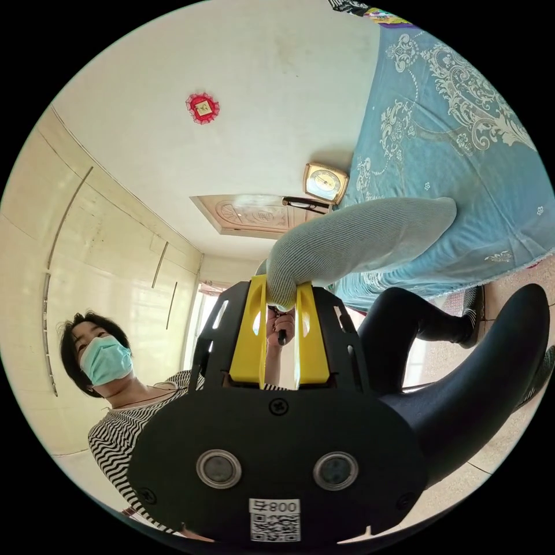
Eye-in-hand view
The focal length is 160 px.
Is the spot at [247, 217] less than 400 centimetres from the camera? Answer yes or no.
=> yes
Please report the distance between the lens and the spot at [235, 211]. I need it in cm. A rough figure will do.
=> It's 224 centimetres away.
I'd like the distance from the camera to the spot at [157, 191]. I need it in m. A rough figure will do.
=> Estimated at 1.70 metres.
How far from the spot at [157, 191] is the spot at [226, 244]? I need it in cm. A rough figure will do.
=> 176 centimetres or so.
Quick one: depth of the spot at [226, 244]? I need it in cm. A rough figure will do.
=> The camera is 328 centimetres from the spot at [226, 244].
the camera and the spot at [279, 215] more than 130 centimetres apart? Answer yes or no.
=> yes
